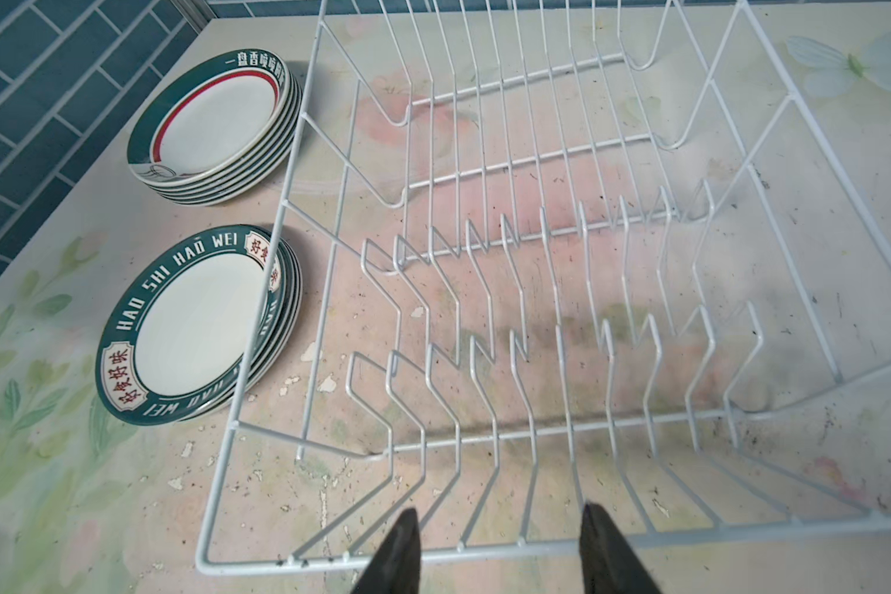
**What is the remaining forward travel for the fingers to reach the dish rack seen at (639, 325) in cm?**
20.1 centimetres.

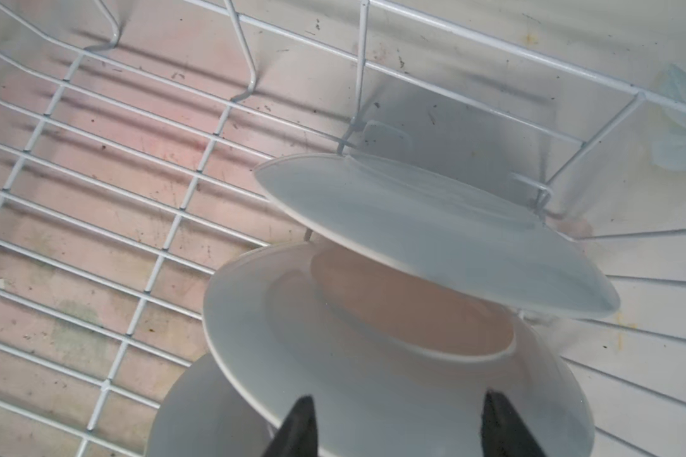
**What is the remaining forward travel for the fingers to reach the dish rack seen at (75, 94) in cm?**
24.6 centimetres.

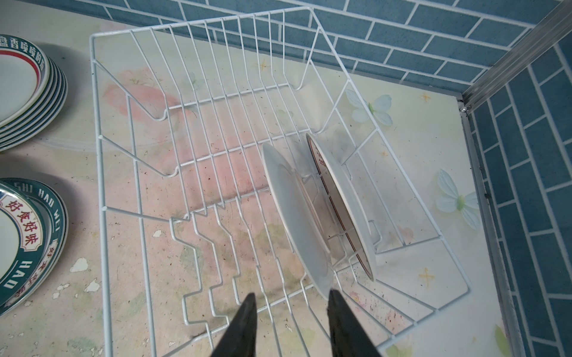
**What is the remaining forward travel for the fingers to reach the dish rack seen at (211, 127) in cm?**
32.4 centimetres.

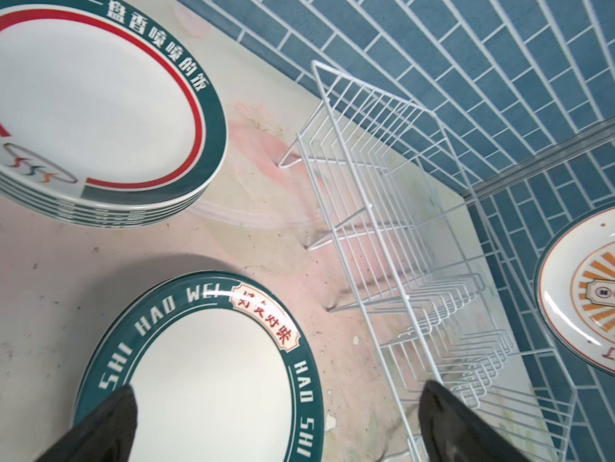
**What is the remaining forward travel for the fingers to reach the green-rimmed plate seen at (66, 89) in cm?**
19.1 centimetres.

